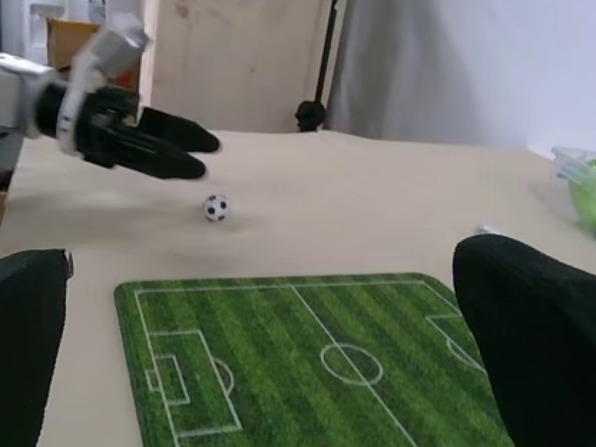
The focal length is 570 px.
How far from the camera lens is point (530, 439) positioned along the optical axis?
8.3cm

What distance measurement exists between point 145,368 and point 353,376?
0.11 metres

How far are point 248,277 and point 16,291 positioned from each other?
0.32 meters

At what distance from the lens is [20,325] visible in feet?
0.25

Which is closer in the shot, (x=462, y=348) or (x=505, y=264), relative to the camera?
(x=505, y=264)

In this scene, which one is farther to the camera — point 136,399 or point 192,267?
point 192,267

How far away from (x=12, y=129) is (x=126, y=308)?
8.94 inches

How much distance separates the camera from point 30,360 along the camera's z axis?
0.260 ft

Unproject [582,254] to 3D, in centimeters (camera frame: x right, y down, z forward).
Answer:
(26.3, 2.9, 55.0)

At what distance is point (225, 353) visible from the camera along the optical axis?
301 millimetres

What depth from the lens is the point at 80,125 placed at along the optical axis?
1.408ft

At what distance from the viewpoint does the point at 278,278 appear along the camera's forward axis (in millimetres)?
395

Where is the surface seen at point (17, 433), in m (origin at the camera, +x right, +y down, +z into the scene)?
(-0.039, 0.029, 0.074)

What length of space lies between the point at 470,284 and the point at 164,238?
357 millimetres

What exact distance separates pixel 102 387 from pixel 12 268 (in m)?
0.20

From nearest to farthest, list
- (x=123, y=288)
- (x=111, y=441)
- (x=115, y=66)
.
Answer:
1. (x=111, y=441)
2. (x=123, y=288)
3. (x=115, y=66)

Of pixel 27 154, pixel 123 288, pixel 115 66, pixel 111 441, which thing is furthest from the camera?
pixel 27 154

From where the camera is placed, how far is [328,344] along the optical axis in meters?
0.33

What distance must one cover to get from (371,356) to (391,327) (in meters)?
0.04

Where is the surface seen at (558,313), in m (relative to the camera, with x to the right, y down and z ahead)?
(0.033, 0.012, 0.076)

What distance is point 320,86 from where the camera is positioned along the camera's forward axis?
1.42 m

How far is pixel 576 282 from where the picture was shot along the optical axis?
0.08 metres

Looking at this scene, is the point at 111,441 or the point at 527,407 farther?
the point at 111,441
